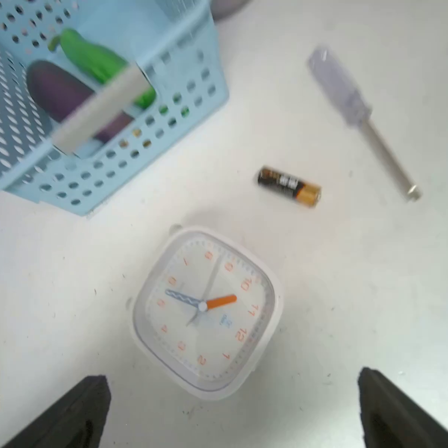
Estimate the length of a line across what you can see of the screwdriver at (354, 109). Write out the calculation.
Real span ≈ 14.4 cm
Edges: (312, 52), (419, 196)
Apparent span = √((419 - 312)² + (196 - 52)²) = 179 px
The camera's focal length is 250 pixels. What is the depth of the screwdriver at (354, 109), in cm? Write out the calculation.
Depth = focal length · real span / apparent span = 250 · 14.4 / 179 = 20.1 cm
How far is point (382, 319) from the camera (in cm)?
16.0
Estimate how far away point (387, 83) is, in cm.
19.2
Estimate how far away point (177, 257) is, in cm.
20.2
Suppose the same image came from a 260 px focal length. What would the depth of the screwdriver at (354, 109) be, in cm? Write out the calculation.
Depth = focal length · real span / apparent span = 260 · 14.4 / 179 = 20.9 cm
